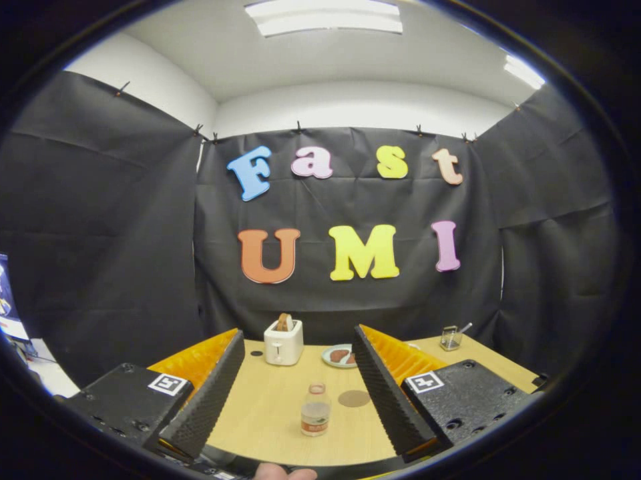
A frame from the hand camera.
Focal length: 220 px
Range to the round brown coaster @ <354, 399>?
45.3 cm

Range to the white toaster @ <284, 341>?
70.7 cm

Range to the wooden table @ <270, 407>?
42.2 cm

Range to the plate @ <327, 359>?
73.8 cm

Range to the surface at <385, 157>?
115.3 cm

